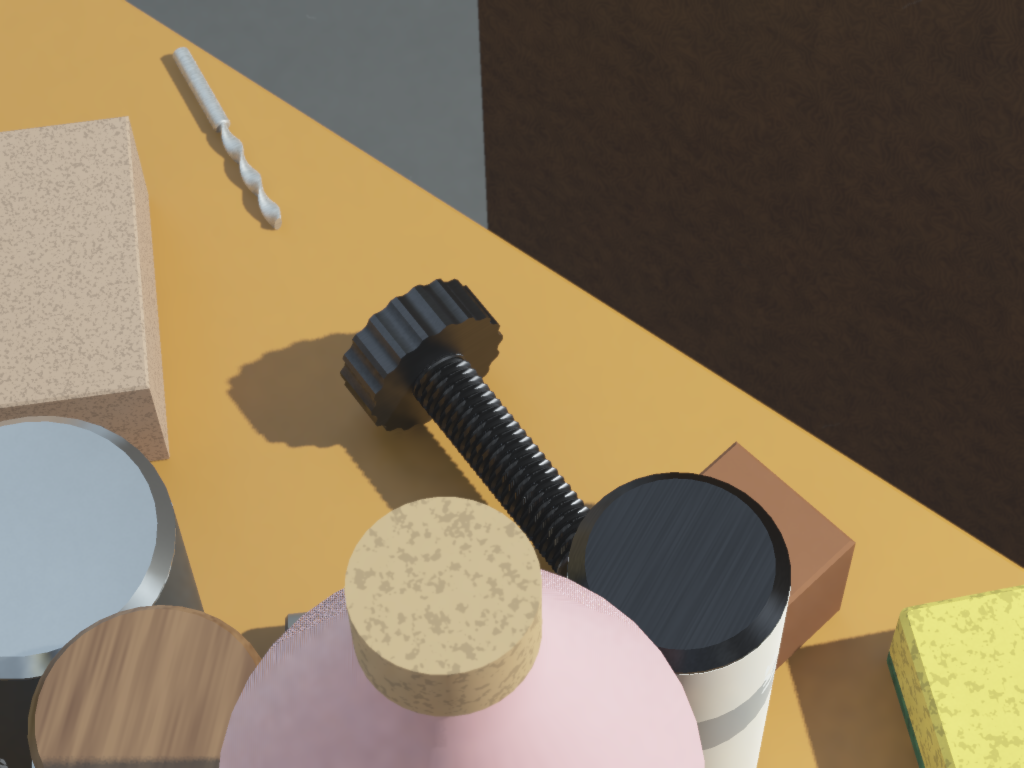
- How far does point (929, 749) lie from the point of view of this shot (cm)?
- around 65.6 cm
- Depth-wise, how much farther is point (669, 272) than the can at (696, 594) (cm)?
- around 89.6 cm
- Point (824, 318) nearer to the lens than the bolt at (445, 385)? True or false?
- false
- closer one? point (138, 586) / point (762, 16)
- point (138, 586)
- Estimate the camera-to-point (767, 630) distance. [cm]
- around 55.2 cm
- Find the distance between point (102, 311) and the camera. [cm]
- around 70.5 cm
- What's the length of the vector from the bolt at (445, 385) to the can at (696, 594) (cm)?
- around 16.9 cm
